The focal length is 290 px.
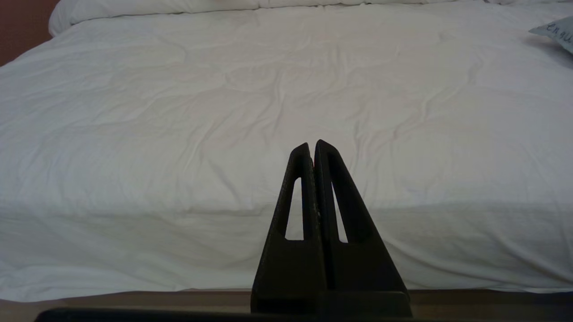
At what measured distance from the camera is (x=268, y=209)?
0.457m

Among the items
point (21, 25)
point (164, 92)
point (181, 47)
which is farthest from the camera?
point (21, 25)

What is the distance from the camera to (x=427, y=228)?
468mm

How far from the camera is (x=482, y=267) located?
507mm

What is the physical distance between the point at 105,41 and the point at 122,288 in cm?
76.5

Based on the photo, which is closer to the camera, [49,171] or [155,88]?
[49,171]

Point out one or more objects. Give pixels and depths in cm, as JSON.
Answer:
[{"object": "pillow", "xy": [559, 33], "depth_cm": 74.3}]

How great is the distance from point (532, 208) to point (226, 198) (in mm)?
481

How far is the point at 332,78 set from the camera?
0.708 meters

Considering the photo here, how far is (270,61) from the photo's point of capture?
30.82 inches

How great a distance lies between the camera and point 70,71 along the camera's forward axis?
0.762 m

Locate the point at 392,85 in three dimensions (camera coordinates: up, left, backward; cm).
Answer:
(18.0, -24.4, -66.9)

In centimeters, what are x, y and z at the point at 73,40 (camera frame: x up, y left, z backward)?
(39.8, 69.3, -92.6)

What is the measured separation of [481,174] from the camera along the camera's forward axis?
1.544 feet

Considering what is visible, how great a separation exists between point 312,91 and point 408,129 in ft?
0.748

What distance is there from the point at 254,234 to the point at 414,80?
521 mm

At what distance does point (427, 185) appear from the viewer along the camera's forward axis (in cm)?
46.3

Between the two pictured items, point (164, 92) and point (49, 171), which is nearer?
point (49, 171)
